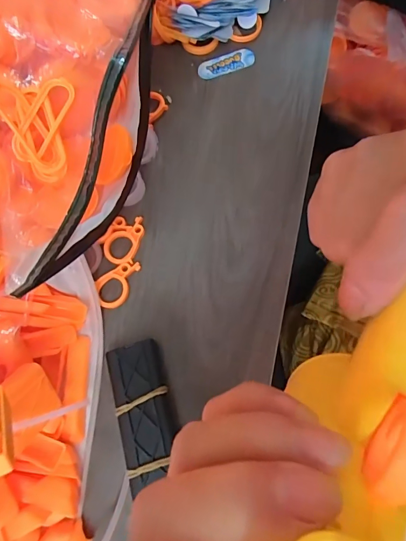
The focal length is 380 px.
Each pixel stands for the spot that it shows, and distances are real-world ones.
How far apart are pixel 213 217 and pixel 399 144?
0.538 ft

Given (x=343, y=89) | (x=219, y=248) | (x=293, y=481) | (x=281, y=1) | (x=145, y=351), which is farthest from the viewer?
(x=343, y=89)

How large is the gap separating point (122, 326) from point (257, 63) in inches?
9.60

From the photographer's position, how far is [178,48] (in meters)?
0.31

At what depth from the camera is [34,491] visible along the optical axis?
228mm

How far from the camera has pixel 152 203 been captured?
0.28 metres

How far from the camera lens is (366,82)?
46.9cm

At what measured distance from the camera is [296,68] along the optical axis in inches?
12.09

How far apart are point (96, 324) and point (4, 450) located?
0.389 feet

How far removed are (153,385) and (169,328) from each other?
3.8 cm

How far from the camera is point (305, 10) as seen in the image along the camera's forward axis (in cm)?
32.0

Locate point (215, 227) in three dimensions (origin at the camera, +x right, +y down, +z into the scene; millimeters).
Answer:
(9, -34, 278)

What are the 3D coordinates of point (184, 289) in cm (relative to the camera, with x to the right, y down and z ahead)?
(-1.3, 1.1, 27.0)

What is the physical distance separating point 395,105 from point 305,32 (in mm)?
238

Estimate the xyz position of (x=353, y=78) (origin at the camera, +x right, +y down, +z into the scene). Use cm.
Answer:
(20.1, -25.8, 47.1)

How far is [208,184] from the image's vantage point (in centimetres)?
28.6

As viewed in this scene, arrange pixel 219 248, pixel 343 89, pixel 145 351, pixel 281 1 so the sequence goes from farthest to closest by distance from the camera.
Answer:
1. pixel 343 89
2. pixel 281 1
3. pixel 219 248
4. pixel 145 351

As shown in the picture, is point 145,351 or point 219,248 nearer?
point 145,351

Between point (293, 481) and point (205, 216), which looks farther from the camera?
point (205, 216)

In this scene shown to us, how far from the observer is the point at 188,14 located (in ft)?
0.93

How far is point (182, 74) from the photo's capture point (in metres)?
0.30

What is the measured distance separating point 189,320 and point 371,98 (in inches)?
16.69
